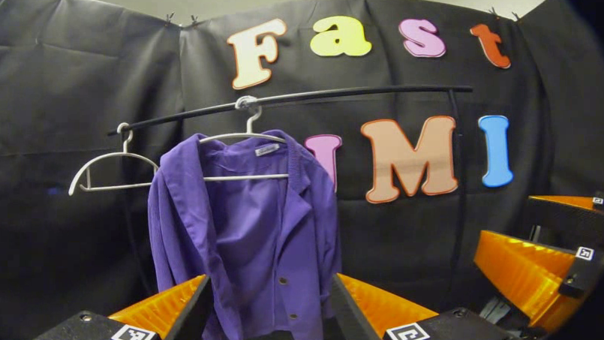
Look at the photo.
Question: What's the depth of the spot at [127, 53] in this frame? Answer in m. Number only.
Answer: 0.623

Question: In this picture, how far from the camera is the spot at [232, 25]? Answer in m. Number only.
Answer: 0.866

Question: Next, the distance between the spot at [127, 53] and the spot at [143, 295]. Answer in m. Number only.
Answer: 1.012

